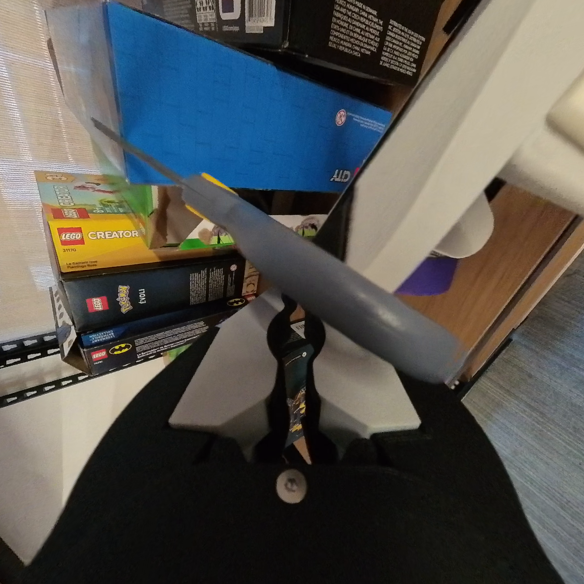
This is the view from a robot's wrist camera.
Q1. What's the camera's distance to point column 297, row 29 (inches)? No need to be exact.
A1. 6

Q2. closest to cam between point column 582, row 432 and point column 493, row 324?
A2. point column 493, row 324

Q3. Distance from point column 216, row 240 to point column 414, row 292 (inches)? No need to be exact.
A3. 7

